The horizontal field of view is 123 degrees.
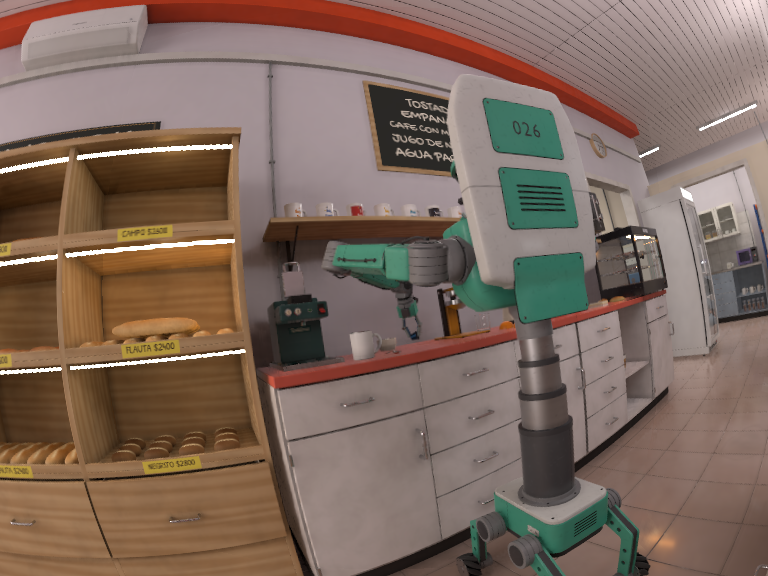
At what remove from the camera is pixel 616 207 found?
4.38 meters

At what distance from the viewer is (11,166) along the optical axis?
0.79 metres

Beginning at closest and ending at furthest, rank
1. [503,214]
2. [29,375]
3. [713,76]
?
[503,214] < [29,375] < [713,76]

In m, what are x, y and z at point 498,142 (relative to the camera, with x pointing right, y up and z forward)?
(0.288, 0.366, 0.820)

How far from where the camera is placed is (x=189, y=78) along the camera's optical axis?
155.8cm

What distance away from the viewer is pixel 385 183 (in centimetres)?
197.5

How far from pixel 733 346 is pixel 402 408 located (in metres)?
4.33

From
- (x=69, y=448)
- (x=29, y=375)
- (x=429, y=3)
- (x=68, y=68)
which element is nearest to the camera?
(x=69, y=448)

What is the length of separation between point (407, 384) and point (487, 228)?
623mm

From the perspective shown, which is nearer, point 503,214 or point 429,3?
point 503,214

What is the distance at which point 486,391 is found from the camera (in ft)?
4.33

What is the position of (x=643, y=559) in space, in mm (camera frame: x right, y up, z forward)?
(808, -845, 674)

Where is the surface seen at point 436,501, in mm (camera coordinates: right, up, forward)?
(194, -789, 1154)

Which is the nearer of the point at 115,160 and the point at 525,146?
the point at 525,146

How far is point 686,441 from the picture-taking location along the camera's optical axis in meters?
1.42

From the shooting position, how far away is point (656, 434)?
166.8 centimetres

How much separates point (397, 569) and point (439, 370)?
2.724 feet

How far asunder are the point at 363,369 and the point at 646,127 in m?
5.46

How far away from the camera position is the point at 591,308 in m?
1.99

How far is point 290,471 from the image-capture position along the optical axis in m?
0.98

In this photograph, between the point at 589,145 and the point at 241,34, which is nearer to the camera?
the point at 241,34

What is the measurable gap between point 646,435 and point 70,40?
13.699 feet

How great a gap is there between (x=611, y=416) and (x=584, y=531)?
1.25 metres
